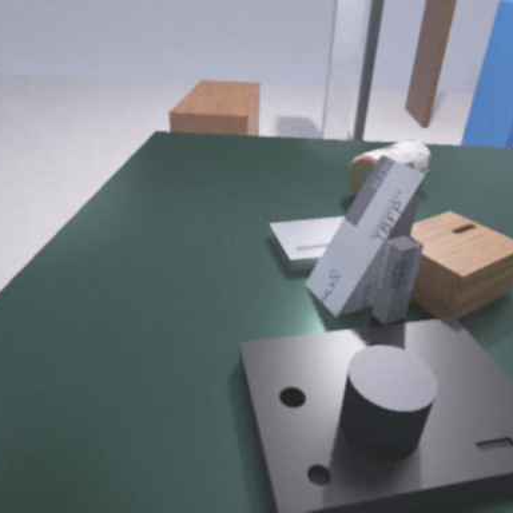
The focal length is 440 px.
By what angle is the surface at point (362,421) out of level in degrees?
Around 90 degrees.
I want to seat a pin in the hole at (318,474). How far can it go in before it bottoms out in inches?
Around 0.3in.
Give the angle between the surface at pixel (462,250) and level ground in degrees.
Around 0 degrees.
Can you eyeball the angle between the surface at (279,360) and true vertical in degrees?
Around 90 degrees.
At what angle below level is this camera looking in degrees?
Around 32 degrees.
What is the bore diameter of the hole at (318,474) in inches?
Around 0.5in.
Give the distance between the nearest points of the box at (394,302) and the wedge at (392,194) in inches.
Around 0.9in.
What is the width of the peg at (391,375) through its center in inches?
Around 2.0in.
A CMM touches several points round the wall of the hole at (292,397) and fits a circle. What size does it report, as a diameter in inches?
Around 0.7in.
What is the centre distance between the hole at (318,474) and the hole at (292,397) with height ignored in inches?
Around 2.2in.
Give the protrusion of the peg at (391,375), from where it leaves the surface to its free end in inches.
Around 1.8in.
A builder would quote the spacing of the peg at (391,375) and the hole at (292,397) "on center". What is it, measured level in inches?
Around 2.3in.
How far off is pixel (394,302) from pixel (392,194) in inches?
Around 3.8in.
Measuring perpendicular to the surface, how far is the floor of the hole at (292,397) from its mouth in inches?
Around 0.5in.
